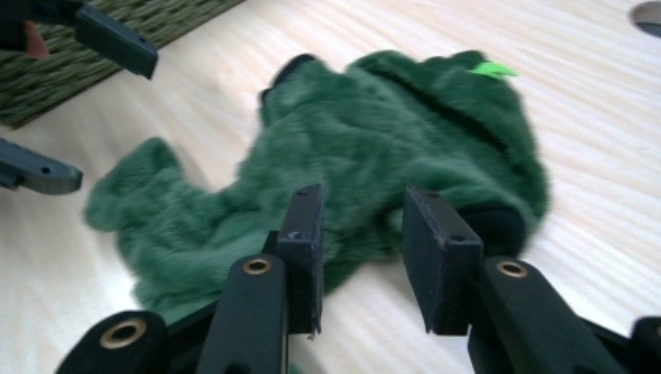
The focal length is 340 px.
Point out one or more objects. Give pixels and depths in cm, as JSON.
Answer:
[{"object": "garment", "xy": [374, 133], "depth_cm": 16.9}]

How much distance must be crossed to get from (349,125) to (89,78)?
242mm

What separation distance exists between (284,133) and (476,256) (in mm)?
130

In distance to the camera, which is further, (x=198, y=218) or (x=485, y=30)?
(x=485, y=30)

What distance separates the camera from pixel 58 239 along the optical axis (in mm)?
213

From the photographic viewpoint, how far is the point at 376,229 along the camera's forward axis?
0.163 m

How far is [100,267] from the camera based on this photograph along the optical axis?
19.9 cm

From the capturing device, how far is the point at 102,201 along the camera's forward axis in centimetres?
19.2

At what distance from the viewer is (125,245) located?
18.6 centimetres

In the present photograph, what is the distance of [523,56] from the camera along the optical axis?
249 millimetres

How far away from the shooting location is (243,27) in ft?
1.007

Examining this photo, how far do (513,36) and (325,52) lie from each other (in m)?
0.147

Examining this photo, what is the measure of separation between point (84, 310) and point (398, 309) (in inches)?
6.73

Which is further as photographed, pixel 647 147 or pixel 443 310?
pixel 647 147

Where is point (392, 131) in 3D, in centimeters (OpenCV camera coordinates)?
(3.2, -2.8, 17.5)

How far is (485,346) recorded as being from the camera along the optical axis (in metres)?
0.064

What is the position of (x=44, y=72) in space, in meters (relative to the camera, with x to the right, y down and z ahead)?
(-0.219, -0.088, 0.258)
